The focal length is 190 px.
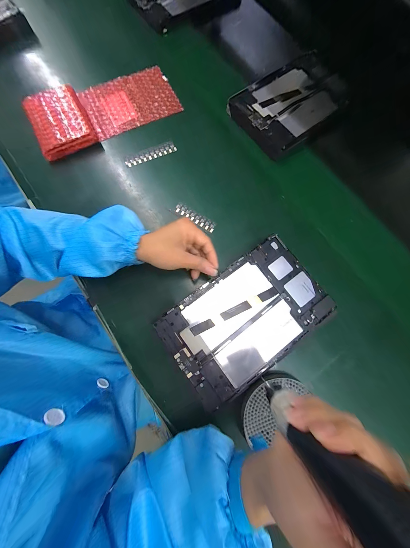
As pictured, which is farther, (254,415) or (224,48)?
(224,48)

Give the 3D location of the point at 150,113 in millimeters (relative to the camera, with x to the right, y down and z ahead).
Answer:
(-108, -316, 381)

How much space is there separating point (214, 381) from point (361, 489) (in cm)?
18.3

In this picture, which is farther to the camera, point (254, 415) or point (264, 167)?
point (264, 167)

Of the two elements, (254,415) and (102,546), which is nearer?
(102,546)

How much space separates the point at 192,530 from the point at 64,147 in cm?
56.1

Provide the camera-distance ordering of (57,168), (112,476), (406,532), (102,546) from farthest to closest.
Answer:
(57,168), (112,476), (102,546), (406,532)

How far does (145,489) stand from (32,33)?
0.857 metres

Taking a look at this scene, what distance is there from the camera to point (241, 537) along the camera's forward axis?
16.7cm

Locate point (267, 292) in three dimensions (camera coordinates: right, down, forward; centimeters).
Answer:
(9.7, 2.9, 30.0)

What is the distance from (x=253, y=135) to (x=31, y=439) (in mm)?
529

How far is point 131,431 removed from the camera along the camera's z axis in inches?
13.58

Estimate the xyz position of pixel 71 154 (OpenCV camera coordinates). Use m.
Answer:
(-0.248, -0.222, 0.360)

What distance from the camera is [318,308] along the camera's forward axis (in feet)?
0.969

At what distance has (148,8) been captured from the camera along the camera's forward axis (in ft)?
1.445

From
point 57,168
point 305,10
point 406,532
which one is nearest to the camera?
point 406,532

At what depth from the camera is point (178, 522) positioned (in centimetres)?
20.4

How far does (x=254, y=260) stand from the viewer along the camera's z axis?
307mm

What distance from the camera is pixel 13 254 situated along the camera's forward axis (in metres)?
0.259

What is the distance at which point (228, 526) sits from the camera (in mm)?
163

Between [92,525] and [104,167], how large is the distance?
0.494m

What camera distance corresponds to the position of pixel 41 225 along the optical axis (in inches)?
9.83

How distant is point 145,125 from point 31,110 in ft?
0.632
